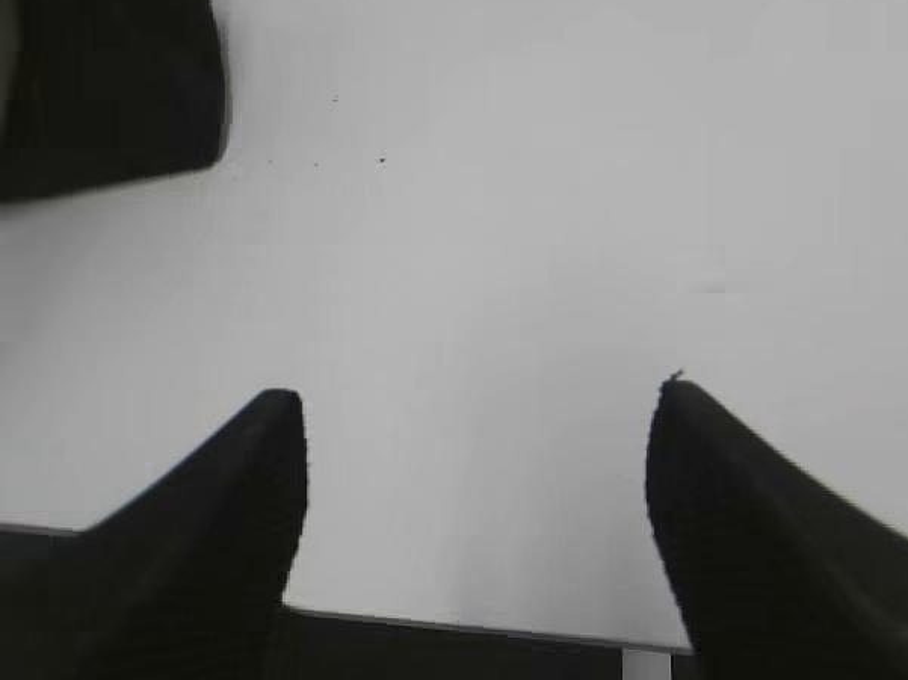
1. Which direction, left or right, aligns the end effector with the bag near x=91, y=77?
left
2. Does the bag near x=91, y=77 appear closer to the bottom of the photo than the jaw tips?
no
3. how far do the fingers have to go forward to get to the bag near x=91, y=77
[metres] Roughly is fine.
0.33
